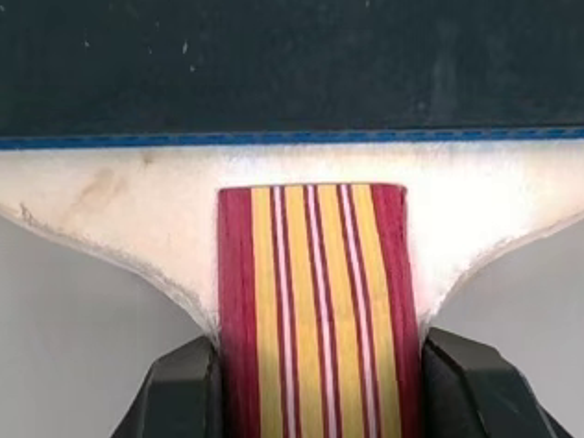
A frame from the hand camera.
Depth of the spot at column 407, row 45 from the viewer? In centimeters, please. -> About 10.4 centimeters
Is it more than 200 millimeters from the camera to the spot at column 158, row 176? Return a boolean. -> False
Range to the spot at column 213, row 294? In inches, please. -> About 3.6 inches
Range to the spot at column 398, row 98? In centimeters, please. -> About 10.3 centimeters
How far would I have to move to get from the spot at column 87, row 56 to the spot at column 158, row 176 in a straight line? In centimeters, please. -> About 1.9 centimeters
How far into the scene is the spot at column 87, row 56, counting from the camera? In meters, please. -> About 0.099 meters
